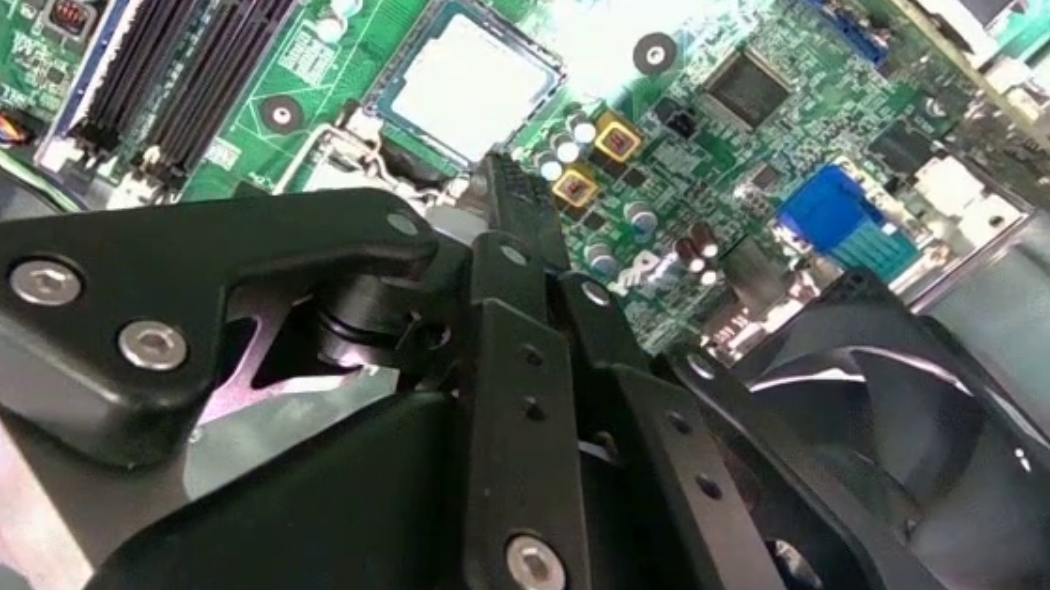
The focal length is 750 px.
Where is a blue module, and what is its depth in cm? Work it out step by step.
Pixel: (831, 213)
Edge pixels: (803, 186), (894, 277)
Apparent span = √((894 - 803)² + (277 - 186)²) = 129 px
Actual span ≈ 3.7 cm
Distance from the camera = focal length · actual span / apparent span = 750 · 3.7 / 129 = 21.5 cm
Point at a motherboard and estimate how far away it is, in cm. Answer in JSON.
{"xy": [763, 100], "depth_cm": 21.3}
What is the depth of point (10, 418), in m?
0.071
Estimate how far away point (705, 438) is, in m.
0.094
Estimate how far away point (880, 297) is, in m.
0.174
